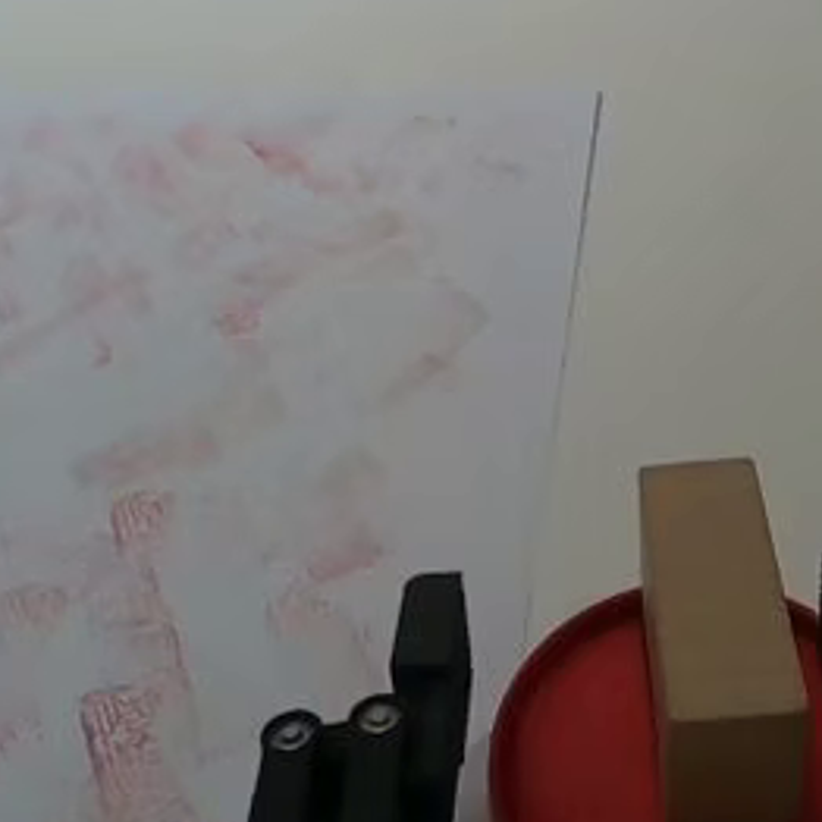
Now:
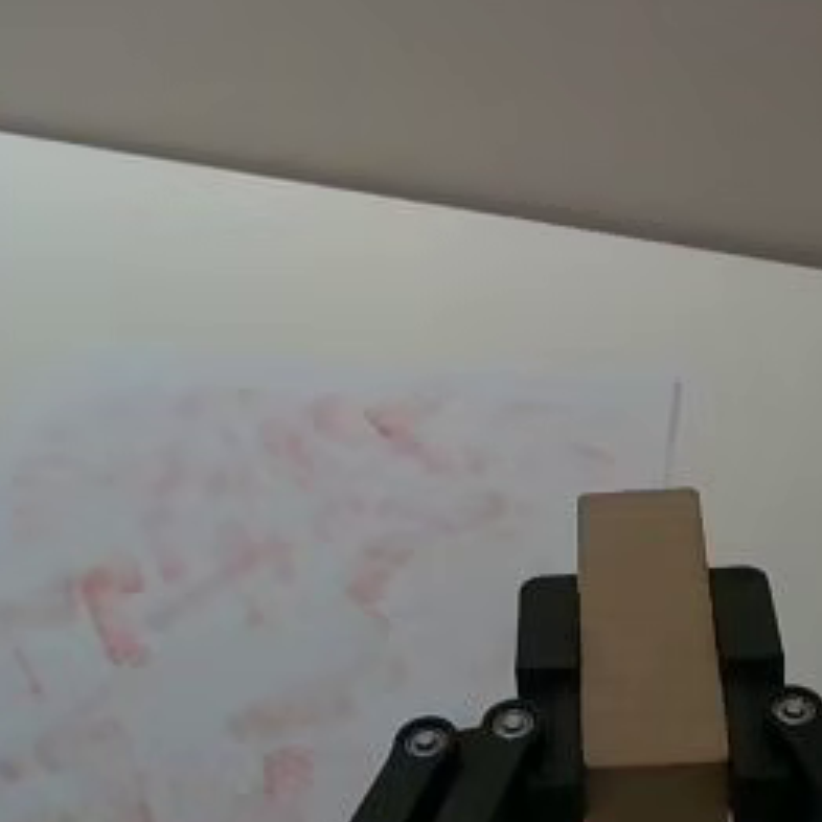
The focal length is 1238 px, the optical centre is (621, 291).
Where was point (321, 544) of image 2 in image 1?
[183, 274]
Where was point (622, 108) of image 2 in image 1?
out of view
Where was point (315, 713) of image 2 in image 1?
[173, 452]
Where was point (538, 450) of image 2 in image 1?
[436, 164]
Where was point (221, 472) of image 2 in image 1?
[68, 206]
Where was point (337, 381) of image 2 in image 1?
[205, 106]
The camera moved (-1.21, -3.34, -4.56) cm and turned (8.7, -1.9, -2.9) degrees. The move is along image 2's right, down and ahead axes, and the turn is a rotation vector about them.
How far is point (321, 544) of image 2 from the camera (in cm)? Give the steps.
Same point in image 1: (183, 274)
Lens distortion: small
Corrected for the turn = (183, 274) rotated by (-8.7, 1.9, 2.9) degrees = (222, 441)
Shift in y = 441 − 544 = -103 px
Pixels from centre = 441 − 291 = 150 px
Depth = (focal length × move down − pixels from centre × move ahead) ÷ shift = (1238 × (-3.34) − 150 × (-4.56)) ÷ (-103) = (-4134.92 − (-684)) ÷ (-103) = -3450.92 ÷ (-103) = 33.5 cm
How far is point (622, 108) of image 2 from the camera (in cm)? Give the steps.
Same point in image 1: out of view, so can't triangulate
Depth by eye ≈ 49.8 cm
